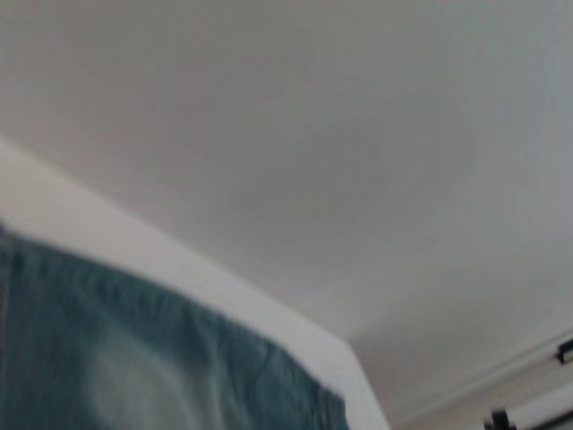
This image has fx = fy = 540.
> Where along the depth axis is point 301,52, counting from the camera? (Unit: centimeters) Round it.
Depth: 41 centimeters.
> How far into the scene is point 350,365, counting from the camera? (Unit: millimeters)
Somewhere near 776 millimeters.
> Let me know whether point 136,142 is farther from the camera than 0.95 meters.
No.
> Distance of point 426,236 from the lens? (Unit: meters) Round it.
Maybe 0.67 meters.
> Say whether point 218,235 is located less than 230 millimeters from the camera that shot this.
No.
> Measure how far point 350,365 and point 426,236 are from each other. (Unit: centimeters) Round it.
Best guess: 23 centimeters.
